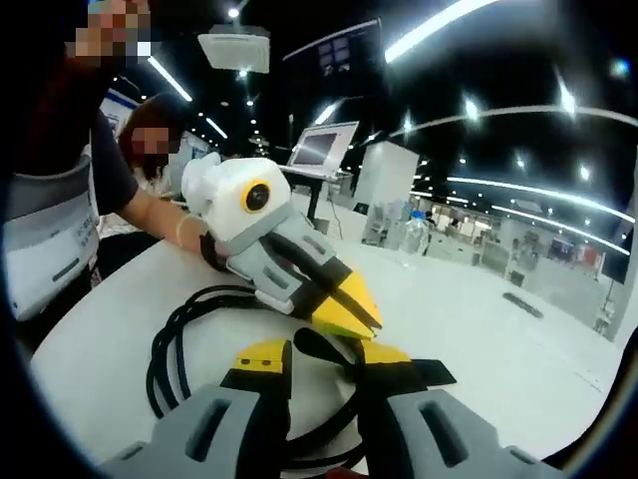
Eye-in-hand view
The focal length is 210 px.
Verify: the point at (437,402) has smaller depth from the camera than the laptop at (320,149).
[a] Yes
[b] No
a
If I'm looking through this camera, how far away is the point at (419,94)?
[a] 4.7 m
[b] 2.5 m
b
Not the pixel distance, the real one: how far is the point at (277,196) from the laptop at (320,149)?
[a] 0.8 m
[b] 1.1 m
a
